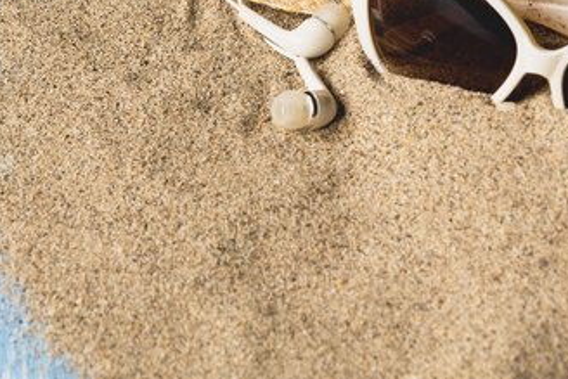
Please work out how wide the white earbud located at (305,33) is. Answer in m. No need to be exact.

Just about 0.01 m.

